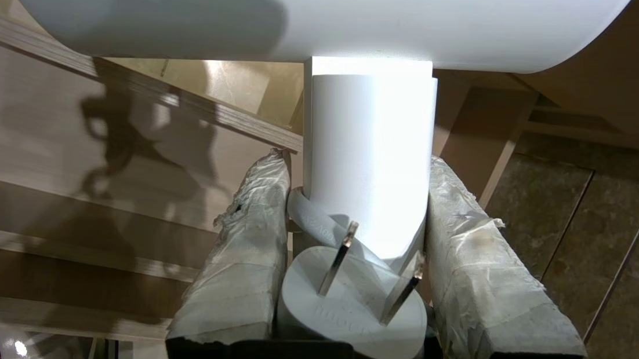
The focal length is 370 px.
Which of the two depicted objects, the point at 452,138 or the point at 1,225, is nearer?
the point at 1,225

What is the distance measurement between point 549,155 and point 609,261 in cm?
19.1

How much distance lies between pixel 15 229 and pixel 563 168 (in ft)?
2.247

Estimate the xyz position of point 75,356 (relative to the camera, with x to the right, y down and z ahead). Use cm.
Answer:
(-35.1, 25.6, 52.9)

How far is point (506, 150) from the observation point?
0.521 meters

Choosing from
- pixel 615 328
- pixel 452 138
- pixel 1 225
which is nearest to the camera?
pixel 1 225

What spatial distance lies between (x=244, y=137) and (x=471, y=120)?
37.6 cm

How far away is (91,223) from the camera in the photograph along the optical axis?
38.4cm

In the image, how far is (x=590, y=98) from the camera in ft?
1.326

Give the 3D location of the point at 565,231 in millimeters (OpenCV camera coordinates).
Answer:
(356, 76, 528)

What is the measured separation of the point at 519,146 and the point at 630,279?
280 mm

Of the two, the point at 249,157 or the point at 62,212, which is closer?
the point at 62,212

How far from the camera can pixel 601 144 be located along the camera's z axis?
0.524 metres

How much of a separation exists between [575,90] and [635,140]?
0.120m

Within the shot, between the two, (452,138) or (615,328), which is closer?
(615,328)

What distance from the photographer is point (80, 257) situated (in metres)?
0.344

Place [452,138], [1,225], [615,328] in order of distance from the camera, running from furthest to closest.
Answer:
[452,138] → [615,328] → [1,225]

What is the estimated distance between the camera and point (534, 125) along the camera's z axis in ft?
1.815

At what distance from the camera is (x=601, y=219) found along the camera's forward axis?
0.492 metres

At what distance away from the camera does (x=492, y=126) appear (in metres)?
0.559

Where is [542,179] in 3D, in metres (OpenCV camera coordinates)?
(0.356, 0.000, 0.587)

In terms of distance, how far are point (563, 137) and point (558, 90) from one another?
0.186 m

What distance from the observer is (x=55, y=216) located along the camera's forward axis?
36.5 centimetres
